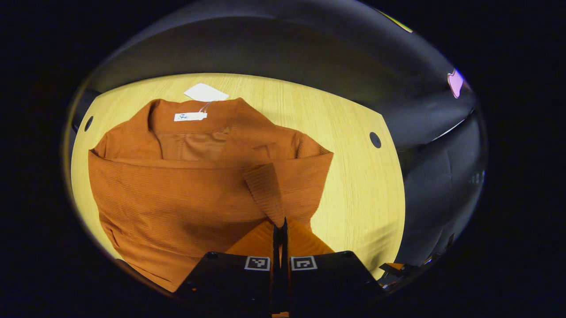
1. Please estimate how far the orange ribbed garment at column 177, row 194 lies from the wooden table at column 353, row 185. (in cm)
31.7 centimetres
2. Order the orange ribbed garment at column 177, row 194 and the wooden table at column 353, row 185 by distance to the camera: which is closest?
the orange ribbed garment
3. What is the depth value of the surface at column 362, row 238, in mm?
240 millimetres
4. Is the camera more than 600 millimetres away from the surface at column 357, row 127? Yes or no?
no
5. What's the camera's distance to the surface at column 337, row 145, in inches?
11.0 inches
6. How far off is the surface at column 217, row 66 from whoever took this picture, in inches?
8.3 inches
